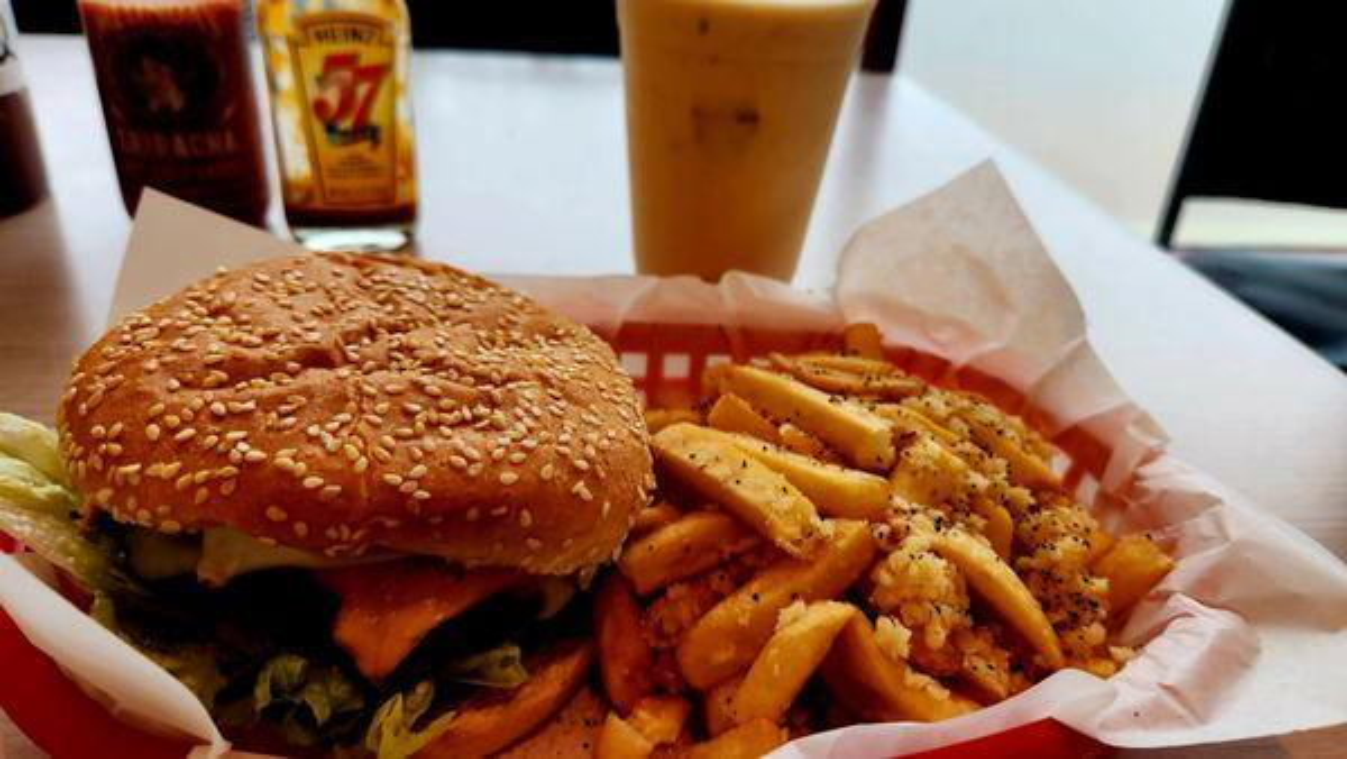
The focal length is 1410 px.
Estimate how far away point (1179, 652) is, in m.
0.308
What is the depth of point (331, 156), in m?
0.423
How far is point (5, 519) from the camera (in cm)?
28.9
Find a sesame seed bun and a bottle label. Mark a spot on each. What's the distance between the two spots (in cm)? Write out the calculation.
Sesame seed bun: at (364, 416), depth ≈ 29.0 cm
Bottle label: at (349, 106), depth ≈ 41.6 cm
Offset in the image plane ≈ 9.4 cm
Depth offset = 41.6 - 29.0 = 12.6 cm
Straight-line distance = √(offset in the image plane² + depth offset²) = √(9.4² + 12.6²) = 15.7 cm
